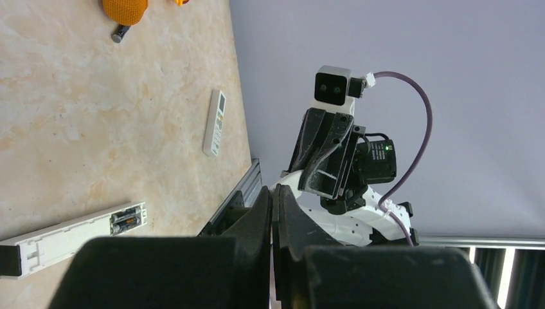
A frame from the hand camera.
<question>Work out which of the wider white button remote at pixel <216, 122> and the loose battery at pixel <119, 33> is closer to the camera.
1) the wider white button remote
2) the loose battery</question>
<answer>2</answer>
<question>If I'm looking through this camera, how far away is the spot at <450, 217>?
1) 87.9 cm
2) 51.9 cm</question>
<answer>1</answer>
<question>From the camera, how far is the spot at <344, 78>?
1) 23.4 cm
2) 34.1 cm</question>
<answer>2</answer>
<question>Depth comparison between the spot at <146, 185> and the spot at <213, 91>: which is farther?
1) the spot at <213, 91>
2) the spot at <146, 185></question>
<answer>1</answer>
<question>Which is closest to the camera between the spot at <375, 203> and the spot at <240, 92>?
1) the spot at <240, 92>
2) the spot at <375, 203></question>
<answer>2</answer>
